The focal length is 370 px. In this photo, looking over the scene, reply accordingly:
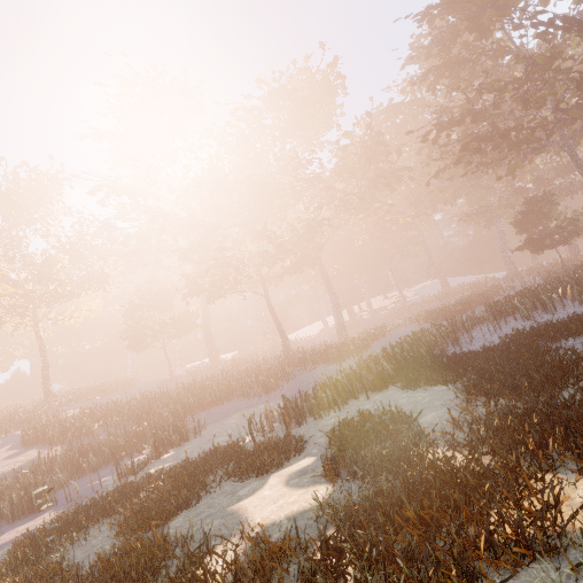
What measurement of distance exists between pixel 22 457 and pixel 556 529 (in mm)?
30201

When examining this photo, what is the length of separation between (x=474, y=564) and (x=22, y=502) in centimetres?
2007

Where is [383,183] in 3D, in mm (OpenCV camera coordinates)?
(10180, -12207, 41071)

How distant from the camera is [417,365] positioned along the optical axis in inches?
680

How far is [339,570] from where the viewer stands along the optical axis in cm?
477

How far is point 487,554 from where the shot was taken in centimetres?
456

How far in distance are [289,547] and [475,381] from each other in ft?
22.8

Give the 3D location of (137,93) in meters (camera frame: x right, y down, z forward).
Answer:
(-21.27, -27.25, 48.32)

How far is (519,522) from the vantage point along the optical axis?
4.56 meters

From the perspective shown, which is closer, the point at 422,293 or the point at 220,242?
the point at 220,242

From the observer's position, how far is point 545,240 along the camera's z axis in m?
35.2

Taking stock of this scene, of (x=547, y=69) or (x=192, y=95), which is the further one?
(x=192, y=95)

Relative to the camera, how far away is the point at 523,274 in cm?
4874

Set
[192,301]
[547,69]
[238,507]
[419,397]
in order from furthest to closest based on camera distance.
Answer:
1. [192,301]
2. [547,69]
3. [419,397]
4. [238,507]

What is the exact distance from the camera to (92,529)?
1043 cm

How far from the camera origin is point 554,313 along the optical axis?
1794 cm

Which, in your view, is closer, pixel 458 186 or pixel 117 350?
pixel 458 186

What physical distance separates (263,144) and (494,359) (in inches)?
1530

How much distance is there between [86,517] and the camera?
11.2m

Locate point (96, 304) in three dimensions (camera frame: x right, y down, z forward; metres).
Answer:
(-24.98, 1.59, 45.85)

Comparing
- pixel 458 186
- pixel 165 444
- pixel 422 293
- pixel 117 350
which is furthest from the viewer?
pixel 422 293

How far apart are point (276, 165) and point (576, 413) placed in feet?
145

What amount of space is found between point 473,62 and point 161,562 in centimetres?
3684
